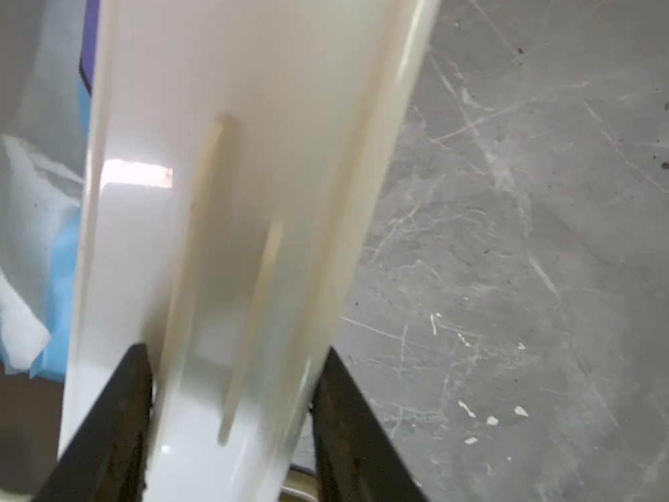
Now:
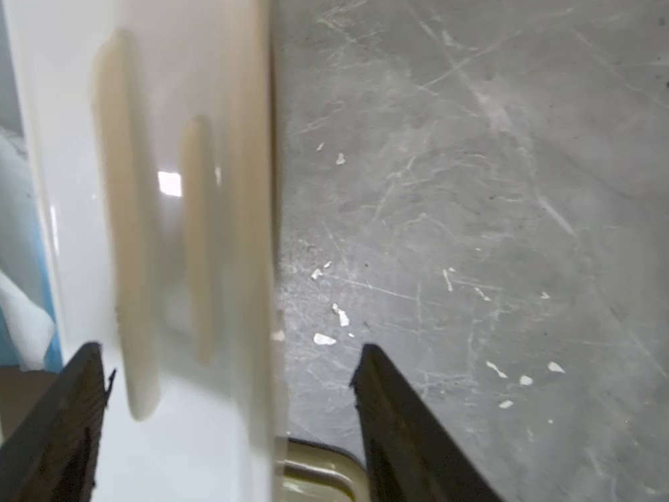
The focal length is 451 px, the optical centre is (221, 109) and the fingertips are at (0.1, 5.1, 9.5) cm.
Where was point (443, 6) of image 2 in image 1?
[466, 64]
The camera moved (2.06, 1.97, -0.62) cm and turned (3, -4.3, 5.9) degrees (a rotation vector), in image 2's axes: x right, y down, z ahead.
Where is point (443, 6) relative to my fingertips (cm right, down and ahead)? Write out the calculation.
Same point in image 1: (466, 64)
Lens distortion: small
With the camera's turn undone = (466, 64) rotated by (-3, 4.3, -5.9) degrees = (505, 59)
Disparity in x = 505 − 443 = 62 px
Pixels from centre = 505 − 221 = 284 px
Depth = (focal length × move right − pixels from centre × move ahead) ÷ disparity = (451 × 2.06 − 284 × (-0.62)) ÷ 62 = (929.06 − (-176.08)) ÷ 62 = 1105.14 ÷ 62 = 17.8 cm
Right of the camera ≈ 8.7 cm
Down from the camera ≈ -3.8 cm
From the fingertips = (right, down, depth) − fingertips = (8.7, -3.8, 17.8) − (0.1, 5.1, 9.5) = (8.6, -8.9, 8.3) cm
Would closing now pinch that exact spot? no
